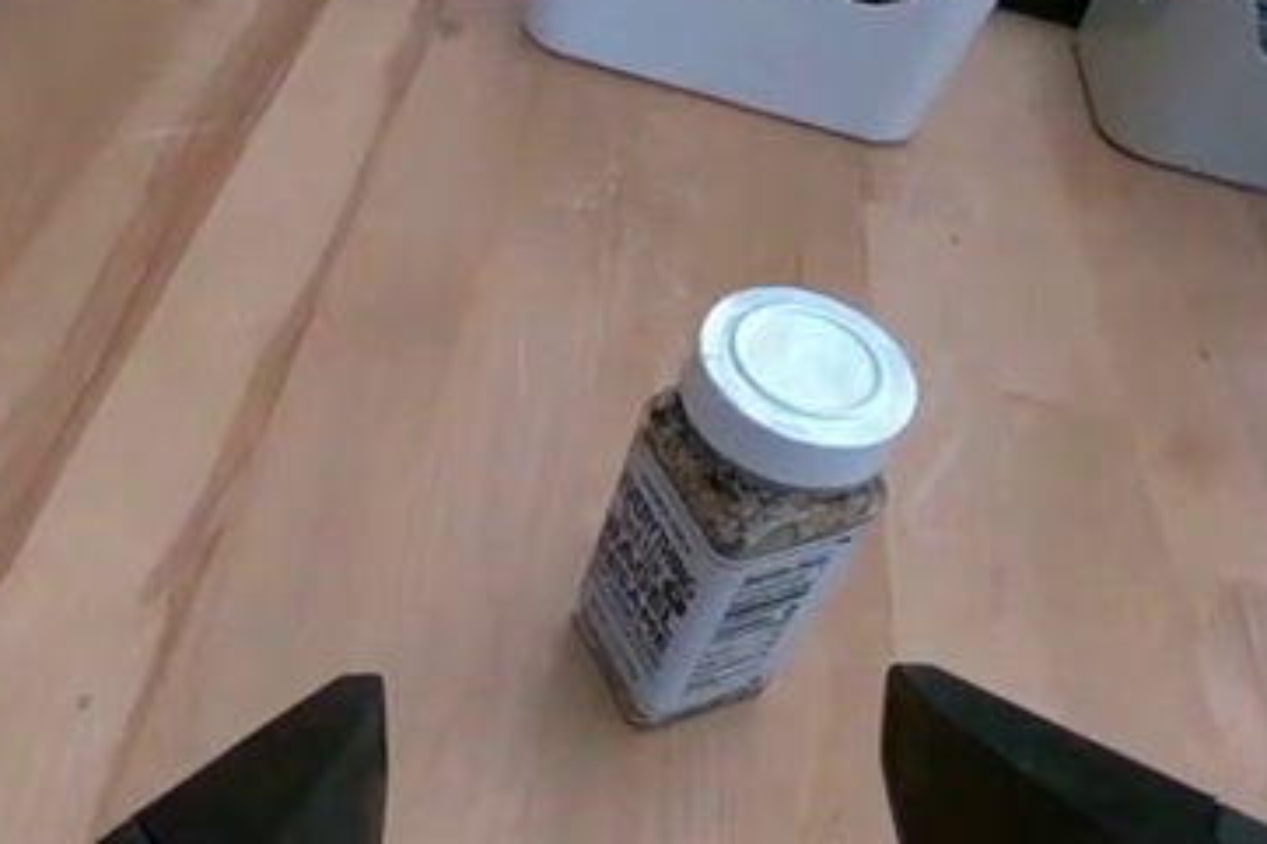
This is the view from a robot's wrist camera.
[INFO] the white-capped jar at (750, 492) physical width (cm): 5
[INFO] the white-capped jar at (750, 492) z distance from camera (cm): 22
